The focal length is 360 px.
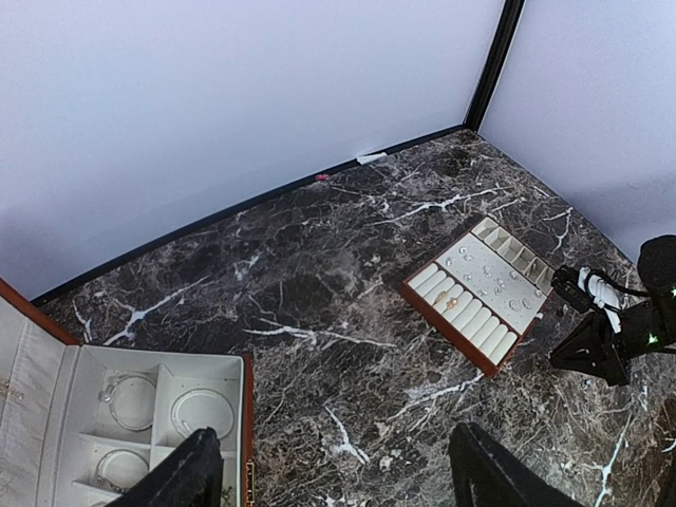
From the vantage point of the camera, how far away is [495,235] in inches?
19.75

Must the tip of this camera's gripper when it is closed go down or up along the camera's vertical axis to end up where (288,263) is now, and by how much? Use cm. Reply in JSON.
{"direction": "up", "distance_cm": 4.4}

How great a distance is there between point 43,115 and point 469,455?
419mm

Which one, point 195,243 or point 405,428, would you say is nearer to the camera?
point 405,428

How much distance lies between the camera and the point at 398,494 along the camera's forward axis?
291 mm

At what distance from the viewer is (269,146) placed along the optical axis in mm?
501

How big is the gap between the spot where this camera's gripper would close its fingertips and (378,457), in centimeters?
26.8

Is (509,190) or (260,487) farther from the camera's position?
(509,190)

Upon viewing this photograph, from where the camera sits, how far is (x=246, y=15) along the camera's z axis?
338 mm

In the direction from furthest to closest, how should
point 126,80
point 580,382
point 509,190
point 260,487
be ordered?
1. point 509,190
2. point 580,382
3. point 126,80
4. point 260,487

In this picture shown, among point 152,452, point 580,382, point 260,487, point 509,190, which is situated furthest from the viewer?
point 509,190

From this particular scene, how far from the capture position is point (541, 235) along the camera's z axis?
0.549 metres

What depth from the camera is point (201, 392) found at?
332 millimetres

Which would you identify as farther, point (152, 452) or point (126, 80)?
point (126, 80)

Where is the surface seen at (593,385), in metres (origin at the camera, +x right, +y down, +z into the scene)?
(0.353, 0.173, 0.375)

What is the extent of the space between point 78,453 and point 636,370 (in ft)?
2.326

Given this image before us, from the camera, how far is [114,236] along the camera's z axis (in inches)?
16.63

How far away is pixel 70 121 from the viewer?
29.2cm

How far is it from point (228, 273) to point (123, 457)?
0.821ft

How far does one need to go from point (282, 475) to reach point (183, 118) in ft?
1.307

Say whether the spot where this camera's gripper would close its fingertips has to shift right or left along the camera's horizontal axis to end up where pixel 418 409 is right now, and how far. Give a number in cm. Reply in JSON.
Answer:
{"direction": "right", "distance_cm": 9.2}

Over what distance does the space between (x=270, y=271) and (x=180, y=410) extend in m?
0.200

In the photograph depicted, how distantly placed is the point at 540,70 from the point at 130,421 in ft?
2.984

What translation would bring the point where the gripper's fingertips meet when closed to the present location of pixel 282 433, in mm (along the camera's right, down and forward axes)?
(-48, 119, 230)

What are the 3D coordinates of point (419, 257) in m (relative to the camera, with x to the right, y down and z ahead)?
(0.124, 0.002, 0.486)

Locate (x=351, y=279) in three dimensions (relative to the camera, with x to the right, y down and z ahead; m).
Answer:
(0.027, 0.030, 0.451)

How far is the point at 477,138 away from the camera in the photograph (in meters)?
0.729
